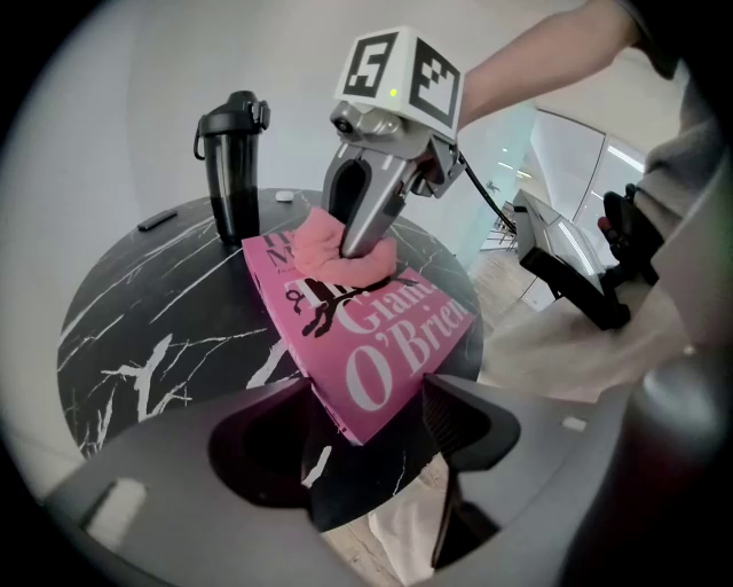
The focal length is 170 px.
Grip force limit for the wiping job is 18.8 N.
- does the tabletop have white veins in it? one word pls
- Yes
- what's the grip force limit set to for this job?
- 18.8 N
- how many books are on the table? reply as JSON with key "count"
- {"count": 1}
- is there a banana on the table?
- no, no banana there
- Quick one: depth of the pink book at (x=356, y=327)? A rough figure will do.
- Looks like 13 centimetres.
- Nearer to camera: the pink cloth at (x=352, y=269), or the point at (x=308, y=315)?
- The point at (x=308, y=315).
